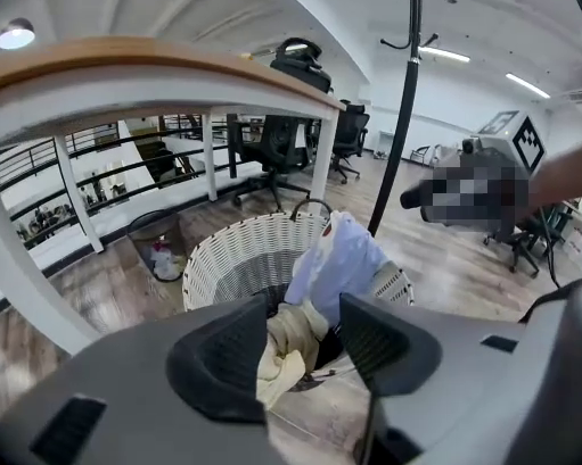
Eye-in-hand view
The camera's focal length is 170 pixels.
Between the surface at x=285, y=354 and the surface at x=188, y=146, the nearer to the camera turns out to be the surface at x=285, y=354.
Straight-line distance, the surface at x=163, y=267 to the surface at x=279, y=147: 94.8 centimetres.
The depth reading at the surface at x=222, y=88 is 20.7 centimetres.
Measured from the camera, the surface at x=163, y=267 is 69.9 centimetres away.
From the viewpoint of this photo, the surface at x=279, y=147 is 103.1 centimetres away.
